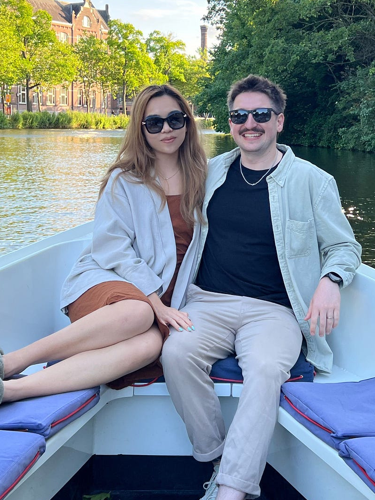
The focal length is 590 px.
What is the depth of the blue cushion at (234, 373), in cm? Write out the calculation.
Opposite edges: (210, 369), (313, 367)
True size ~ 34.0 cm
Size in the image = sqrt((313 - 210)**2 + (369 - 367)**2) = 103 px
Depth = focal length * true size / size in the image = 590 * 34.0 / 103 = 194.8 cm
